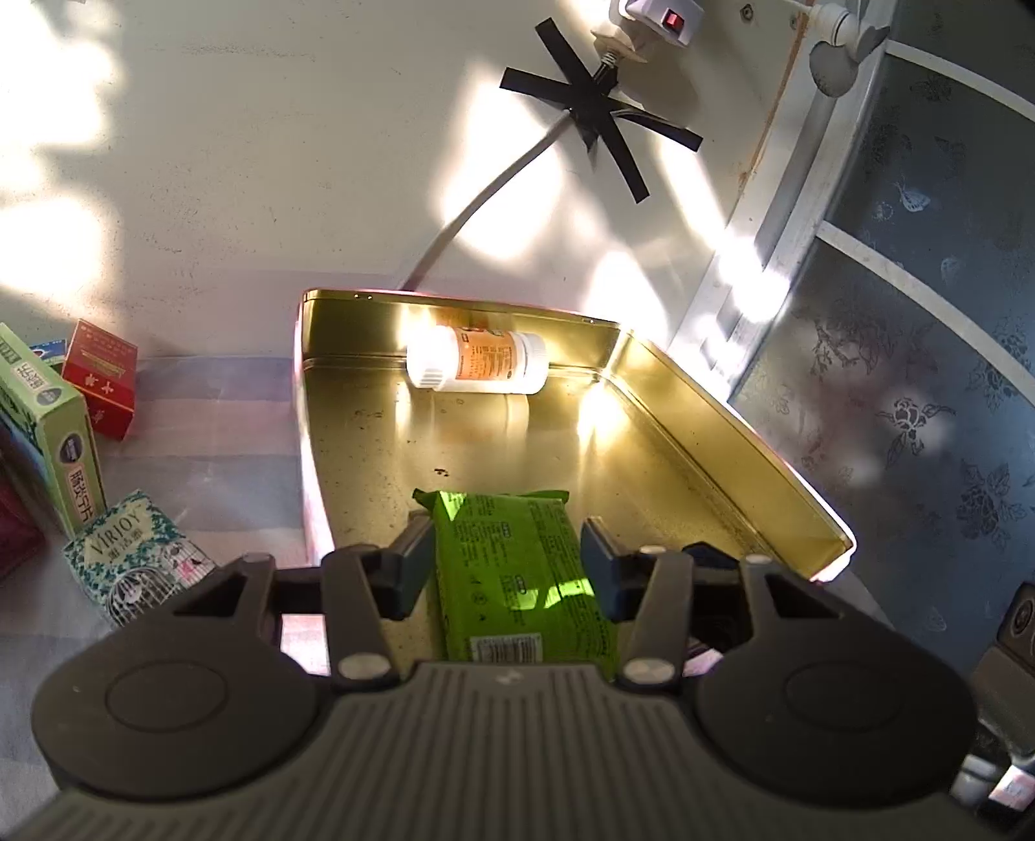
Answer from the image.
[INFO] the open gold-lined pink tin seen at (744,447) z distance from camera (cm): 34.5
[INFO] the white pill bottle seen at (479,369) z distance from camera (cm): 36.7
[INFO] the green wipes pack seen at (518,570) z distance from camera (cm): 21.8
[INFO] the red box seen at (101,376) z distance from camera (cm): 22.3
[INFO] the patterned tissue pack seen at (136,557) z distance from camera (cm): 15.7
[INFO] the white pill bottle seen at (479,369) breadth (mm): 49
